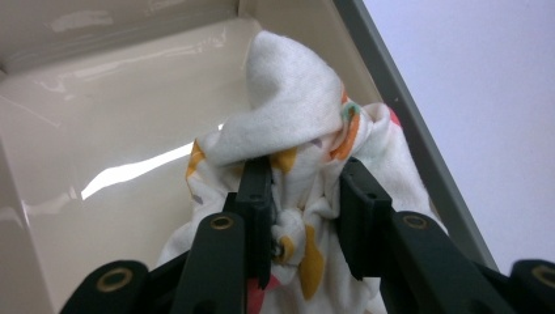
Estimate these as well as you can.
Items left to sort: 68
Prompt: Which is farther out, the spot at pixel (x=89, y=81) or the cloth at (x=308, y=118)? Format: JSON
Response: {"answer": "spot at pixel (x=89, y=81)"}

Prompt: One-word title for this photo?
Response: Grasp

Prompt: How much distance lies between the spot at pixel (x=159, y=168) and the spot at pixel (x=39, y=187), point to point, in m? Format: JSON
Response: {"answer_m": 0.069}

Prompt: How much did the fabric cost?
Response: I can't tell its price from a photo.

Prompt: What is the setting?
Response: A shiny beige tray or bin

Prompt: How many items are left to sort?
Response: There are 68 items left to sort.

